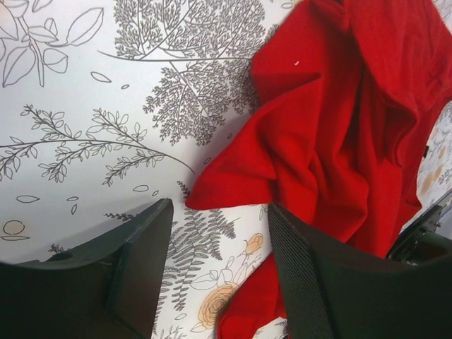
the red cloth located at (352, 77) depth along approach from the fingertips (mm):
104
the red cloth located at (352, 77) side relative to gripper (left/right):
right
